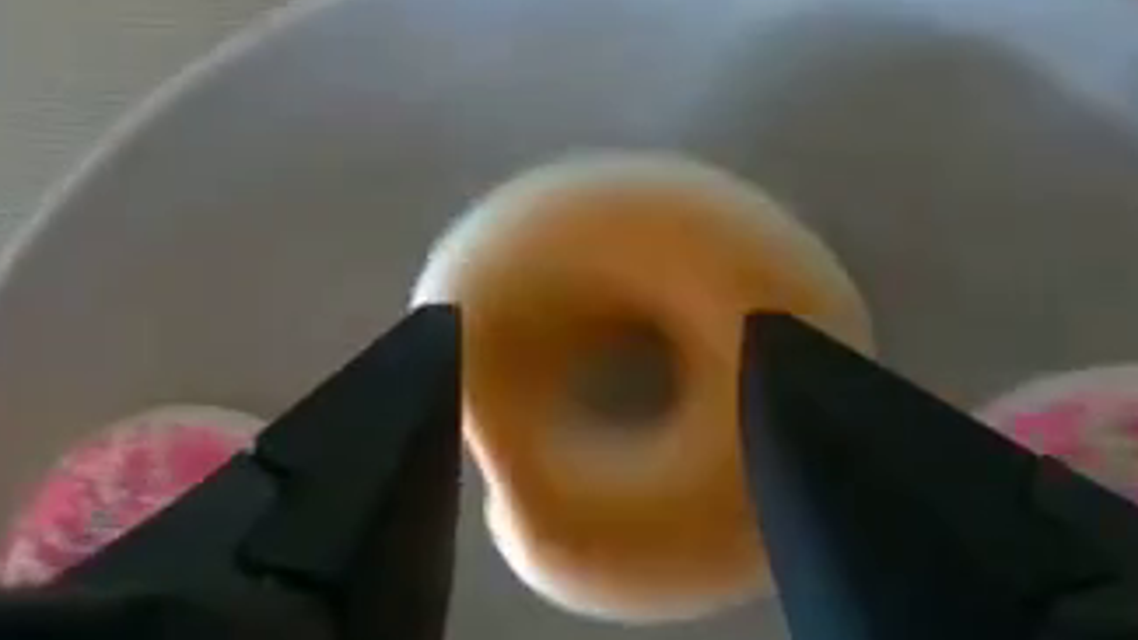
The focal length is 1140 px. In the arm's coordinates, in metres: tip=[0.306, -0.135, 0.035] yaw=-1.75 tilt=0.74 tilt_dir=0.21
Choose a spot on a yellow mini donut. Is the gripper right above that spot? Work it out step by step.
Yellow mini donut: at (614, 246)
Going straight down, the gripper lands at: (635, 375)
Offset right in the picture ≈ 0.000 m
Offset up in the picture ≈ 0.012 m
Picture right, in the arm's axes = (cos(yaw), sin(yaw)) = (cos(-1.75), sin(-1.75)) = (-0.178, -0.984)
Picture up, in the arm's axes = (-sin(yaw), cos(yaw)) = (0.984, -0.178)
Move = offset right * picture right + offset up * picture up = 0.000 * (-0.178, -0.984) + 0.012 * (0.984, -0.178) = (0.012, -0.002) m
New position = tip + move = (0.306, -0.135) + (0.012, -0.002) = (0.318, -0.137) m
Length of the move = sqrt(0.012^2 + (-0.002)^2) = 0.012 m
Lined up (within 0.02 m)? 0.012 < 0.02, so yes
